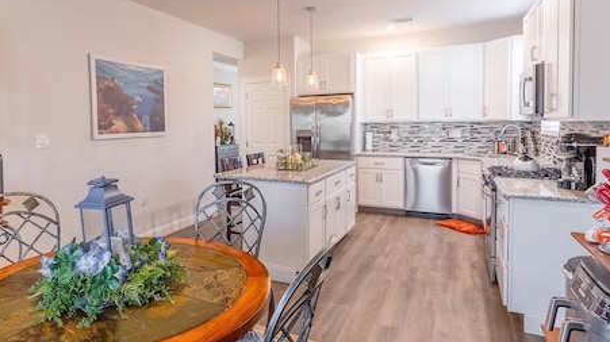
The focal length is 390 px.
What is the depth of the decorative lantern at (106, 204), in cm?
130.2
